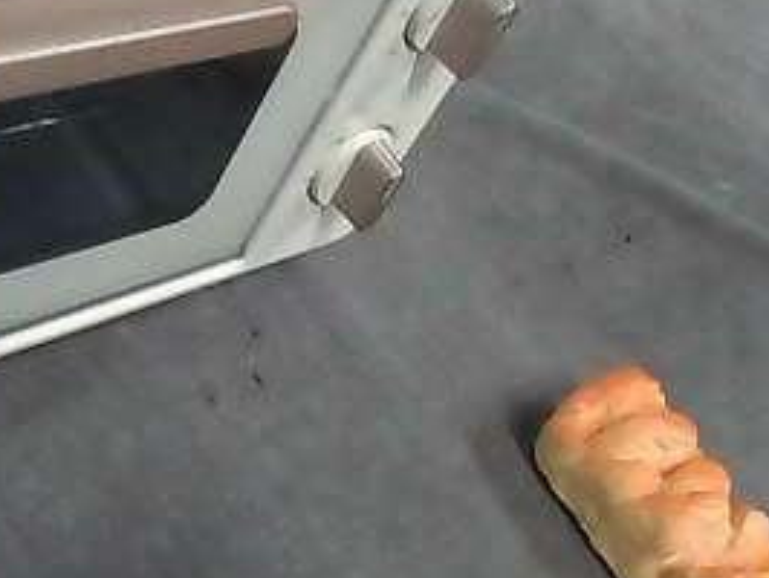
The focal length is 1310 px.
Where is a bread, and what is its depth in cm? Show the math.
Pixel: (660, 501)
Opposite edges: (600, 556), (722, 459)
Span in the image = √((722 − 600)² + (556 − 459)²) = 156 px
Real span ≈ 6.0 cm
Distance = focal length × real span / span in the image = 1310 × 6.0 / 156 = 50.4 cm
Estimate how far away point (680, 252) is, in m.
0.665
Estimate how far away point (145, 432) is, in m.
0.462
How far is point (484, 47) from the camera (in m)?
0.412
